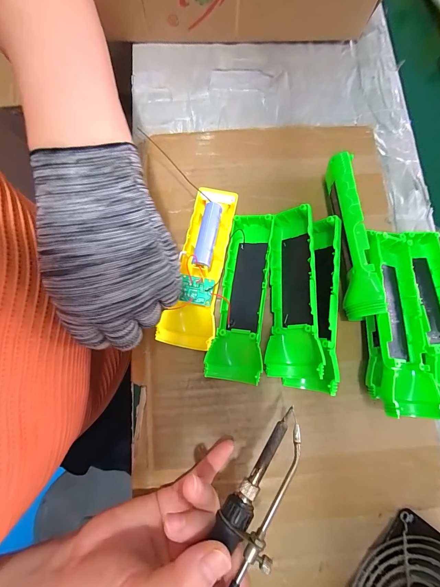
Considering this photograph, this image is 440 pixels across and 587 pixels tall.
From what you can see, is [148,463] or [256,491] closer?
[256,491]

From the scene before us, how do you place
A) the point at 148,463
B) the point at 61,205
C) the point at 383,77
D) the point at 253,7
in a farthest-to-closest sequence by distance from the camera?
1. the point at 383,77
2. the point at 253,7
3. the point at 148,463
4. the point at 61,205

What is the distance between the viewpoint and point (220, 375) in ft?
0.830

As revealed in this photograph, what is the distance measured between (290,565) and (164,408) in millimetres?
168

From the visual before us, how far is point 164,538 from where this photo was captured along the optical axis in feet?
0.678

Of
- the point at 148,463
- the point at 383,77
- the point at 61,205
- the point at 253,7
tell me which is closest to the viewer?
the point at 61,205

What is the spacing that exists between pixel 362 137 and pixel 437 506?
0.378 metres

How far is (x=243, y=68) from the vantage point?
0.338m

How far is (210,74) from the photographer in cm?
33.5

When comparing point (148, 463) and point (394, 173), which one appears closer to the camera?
point (148, 463)

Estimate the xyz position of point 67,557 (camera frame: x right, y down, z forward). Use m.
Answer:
(-0.109, 0.188, 0.192)

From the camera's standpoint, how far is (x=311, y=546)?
0.765 ft

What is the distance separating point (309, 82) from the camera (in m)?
0.334

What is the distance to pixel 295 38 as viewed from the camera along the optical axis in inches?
13.36

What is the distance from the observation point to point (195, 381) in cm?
25.9

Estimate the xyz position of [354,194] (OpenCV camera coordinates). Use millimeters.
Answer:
(125, -92, 250)

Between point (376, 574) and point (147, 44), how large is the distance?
600mm

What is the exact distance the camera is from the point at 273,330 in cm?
25.0

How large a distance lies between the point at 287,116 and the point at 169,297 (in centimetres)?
27.3

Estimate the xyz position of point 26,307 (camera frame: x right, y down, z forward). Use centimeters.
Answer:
(-13.7, 1.0, 19.1)

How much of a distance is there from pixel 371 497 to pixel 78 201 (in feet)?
1.094

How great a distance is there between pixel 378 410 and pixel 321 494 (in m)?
0.092

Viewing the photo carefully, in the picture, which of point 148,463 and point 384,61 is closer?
point 148,463
